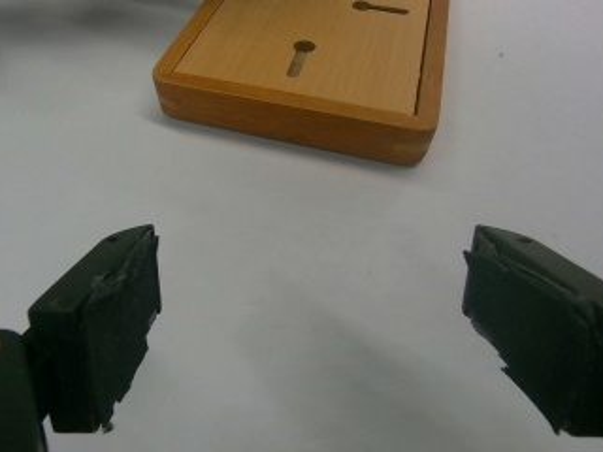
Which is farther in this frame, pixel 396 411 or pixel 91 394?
pixel 396 411

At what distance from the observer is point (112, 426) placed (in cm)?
11.5

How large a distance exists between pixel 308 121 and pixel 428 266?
0.074 m

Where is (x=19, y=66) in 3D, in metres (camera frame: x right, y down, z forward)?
(-0.149, -0.084, 0.206)

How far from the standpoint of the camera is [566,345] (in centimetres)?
6.9

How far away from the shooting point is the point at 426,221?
164mm

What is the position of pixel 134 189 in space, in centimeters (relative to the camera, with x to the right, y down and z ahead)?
(-6.9, -1.5, 16.5)

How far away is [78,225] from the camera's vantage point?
0.154m

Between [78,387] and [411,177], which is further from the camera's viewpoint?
[411,177]

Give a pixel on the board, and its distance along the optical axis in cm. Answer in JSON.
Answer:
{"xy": [255, 51], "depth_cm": 18.4}

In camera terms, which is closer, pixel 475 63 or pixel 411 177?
pixel 411 177

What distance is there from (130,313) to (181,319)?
6.0 centimetres

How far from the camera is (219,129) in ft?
0.611

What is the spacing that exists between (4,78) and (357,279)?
0.204 m

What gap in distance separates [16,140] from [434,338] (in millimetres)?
192

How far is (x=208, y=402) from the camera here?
12.2 cm

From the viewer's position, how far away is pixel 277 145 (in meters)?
0.182

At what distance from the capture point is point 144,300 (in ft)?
0.278
